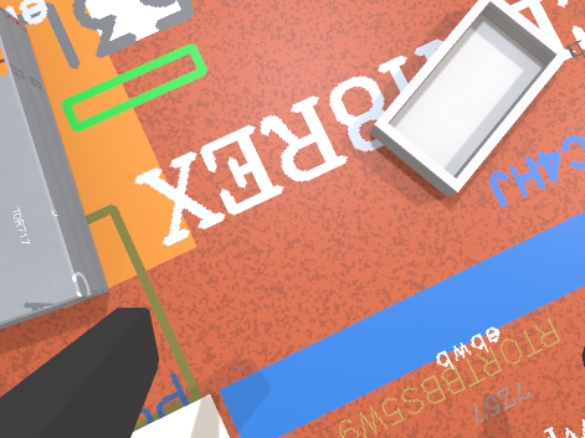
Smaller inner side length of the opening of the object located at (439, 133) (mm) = 33
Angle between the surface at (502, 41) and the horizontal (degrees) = 1
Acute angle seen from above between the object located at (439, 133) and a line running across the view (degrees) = 50
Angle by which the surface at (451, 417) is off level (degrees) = 0
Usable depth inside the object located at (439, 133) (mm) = 9
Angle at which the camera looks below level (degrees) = 85
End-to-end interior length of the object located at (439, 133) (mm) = 63
